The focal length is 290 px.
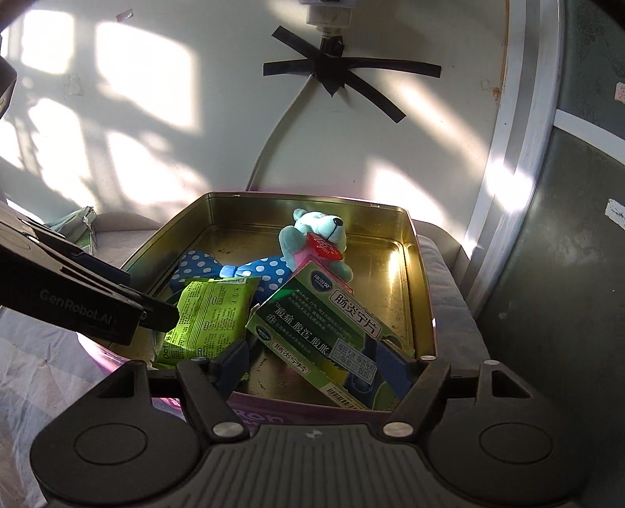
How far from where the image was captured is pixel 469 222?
442 millimetres

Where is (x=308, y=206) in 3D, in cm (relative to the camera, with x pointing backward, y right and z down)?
(-41.2, -1.3, -10.0)

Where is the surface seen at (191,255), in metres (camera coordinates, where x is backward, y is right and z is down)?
(-0.364, -0.168, -0.027)

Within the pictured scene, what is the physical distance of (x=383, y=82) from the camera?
31.5 cm

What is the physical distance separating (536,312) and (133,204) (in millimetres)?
649

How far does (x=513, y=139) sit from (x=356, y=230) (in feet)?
0.900

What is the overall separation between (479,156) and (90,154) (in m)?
0.655

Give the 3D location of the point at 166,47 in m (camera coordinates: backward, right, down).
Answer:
(-0.270, -0.211, -0.320)

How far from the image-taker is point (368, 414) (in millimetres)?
156

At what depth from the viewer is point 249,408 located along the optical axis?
17.0 cm

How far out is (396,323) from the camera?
30.2 centimetres

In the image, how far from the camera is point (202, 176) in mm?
408

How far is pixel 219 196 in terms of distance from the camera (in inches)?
16.46

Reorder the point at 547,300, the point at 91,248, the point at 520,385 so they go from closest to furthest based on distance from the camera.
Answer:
the point at 520,385 < the point at 547,300 < the point at 91,248

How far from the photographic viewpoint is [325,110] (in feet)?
1.129

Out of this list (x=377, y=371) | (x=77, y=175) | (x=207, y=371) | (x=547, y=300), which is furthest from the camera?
(x=77, y=175)

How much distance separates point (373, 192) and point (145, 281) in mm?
340

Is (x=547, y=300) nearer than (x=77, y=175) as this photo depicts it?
Yes

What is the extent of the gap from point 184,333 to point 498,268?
0.414 metres

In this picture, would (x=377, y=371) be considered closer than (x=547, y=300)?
Yes

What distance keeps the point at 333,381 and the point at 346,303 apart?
7.1 cm

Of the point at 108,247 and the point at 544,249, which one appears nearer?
the point at 544,249

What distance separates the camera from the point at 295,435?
0.180 feet
